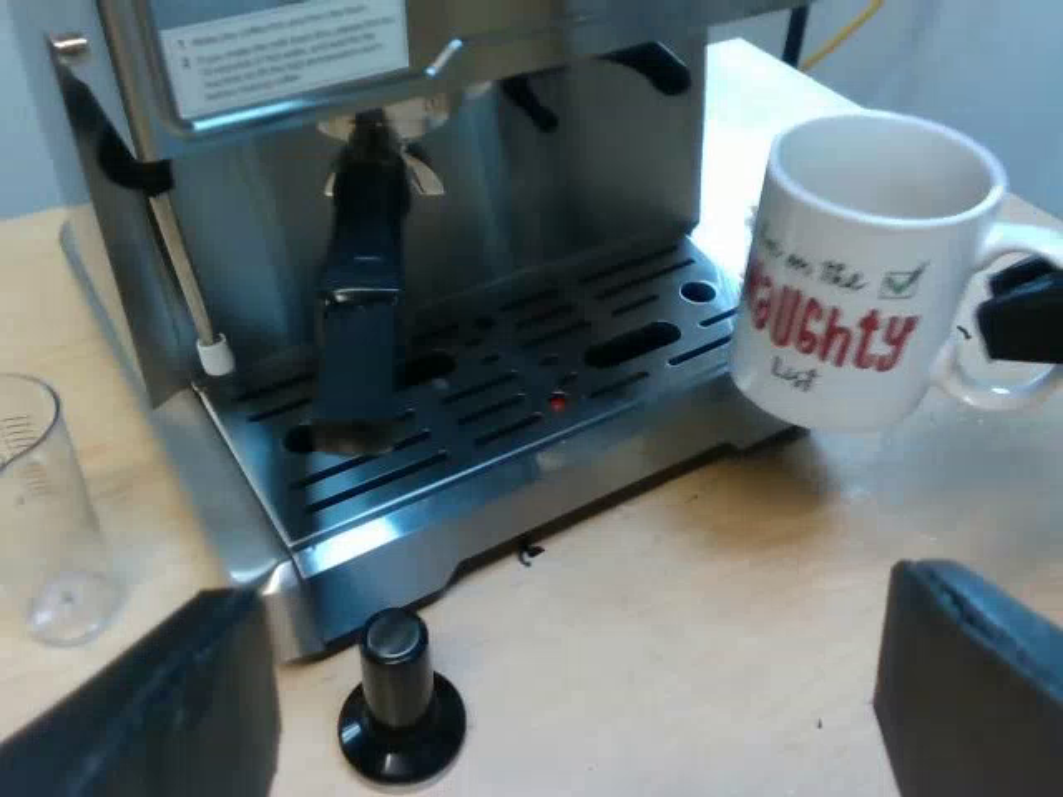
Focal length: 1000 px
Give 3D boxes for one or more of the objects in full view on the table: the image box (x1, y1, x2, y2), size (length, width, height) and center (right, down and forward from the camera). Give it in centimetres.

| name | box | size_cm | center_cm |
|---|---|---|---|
| black coffee tamper | [339, 609, 465, 785] | [4.7, 3.5, 7.1] | [-4.8, 11.1, 37.1] |

